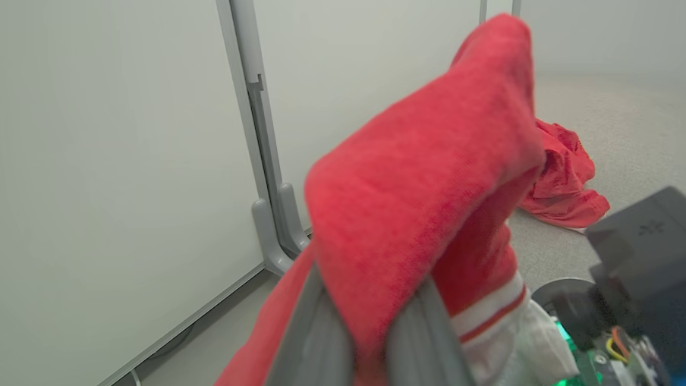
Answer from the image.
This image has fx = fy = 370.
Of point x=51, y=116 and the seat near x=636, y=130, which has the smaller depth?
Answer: Point x=51, y=116, by the look of it.
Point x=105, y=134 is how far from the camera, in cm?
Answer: Roughly 58.4 cm.
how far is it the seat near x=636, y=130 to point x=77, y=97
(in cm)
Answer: Approximately 95.8 cm.
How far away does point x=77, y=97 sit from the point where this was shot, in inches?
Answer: The camera is 21.3 in from point x=77, y=97.
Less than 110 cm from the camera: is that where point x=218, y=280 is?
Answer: Yes
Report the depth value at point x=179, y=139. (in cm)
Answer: 67.5 cm from the camera.
